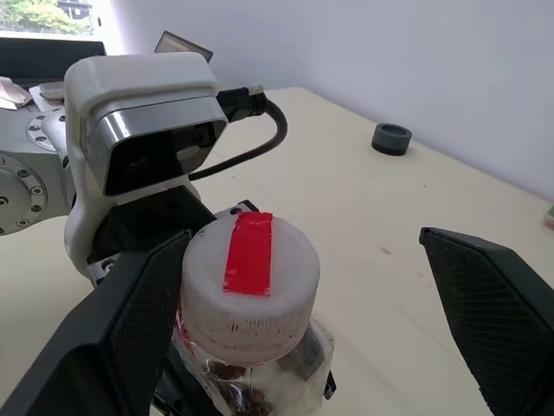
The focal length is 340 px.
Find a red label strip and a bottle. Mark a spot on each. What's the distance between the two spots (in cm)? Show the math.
Red label strip: pixel (248, 259), depth ≈ 9.7 cm
Bottle: pixel (253, 346), depth ≈ 9.1 cm
Offset across the image ≈ 2.2 cm
Depth offset = 9.7 - 9.1 = 0.6 cm
Total distance = √(offset across the image² + depth offset²) = √(2.2² + 0.6²) = 2.3 cm
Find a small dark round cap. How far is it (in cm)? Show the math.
Location: (391, 138)
Edge pixels: (374, 134), (408, 145)
Apparent size = √((408 - 374)² + (145 - 134)²) = 36 px
True size ≈ 6.1 cm
Distance = focal length · true size / apparent size = 340 · 6.1 / 36 = 57.6 cm
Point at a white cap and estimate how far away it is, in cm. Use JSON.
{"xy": [245, 329], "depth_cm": 8.8}
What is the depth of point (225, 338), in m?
0.09
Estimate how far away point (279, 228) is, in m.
0.11
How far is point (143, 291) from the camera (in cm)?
6.9
